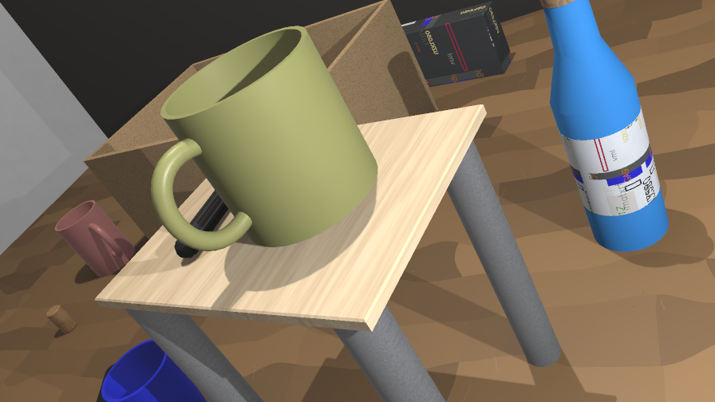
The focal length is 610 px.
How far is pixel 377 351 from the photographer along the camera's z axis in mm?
276

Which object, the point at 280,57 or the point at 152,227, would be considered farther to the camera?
the point at 152,227

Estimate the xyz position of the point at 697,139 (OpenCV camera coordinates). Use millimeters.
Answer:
(317, -57, 564)

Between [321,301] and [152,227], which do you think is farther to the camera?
[152,227]

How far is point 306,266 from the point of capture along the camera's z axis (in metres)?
0.30

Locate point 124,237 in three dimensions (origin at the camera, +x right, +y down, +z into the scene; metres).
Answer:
(-0.358, 0.056, 0.928)

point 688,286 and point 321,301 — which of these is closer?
point 321,301

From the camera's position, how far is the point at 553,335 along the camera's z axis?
44.1cm

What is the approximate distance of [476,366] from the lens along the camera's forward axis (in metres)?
0.48

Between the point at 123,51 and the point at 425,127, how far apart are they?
44.64 inches

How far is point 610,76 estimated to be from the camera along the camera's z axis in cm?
42.1

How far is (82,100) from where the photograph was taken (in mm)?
1446

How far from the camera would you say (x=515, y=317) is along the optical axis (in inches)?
16.62

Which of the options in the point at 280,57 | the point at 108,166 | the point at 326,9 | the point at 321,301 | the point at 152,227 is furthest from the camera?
the point at 326,9

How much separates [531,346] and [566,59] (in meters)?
0.21

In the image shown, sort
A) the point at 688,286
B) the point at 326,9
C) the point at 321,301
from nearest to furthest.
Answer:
the point at 321,301
the point at 688,286
the point at 326,9

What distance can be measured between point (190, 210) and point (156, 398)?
0.612 feet

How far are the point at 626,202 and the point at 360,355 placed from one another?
289 millimetres

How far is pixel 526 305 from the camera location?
1.360ft

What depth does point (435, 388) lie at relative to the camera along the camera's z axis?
1.014ft

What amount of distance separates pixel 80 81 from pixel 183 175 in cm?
82.7

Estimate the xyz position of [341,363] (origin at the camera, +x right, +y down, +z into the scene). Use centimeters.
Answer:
(-1.4, 14.6, 54.5)

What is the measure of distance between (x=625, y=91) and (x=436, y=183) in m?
0.20
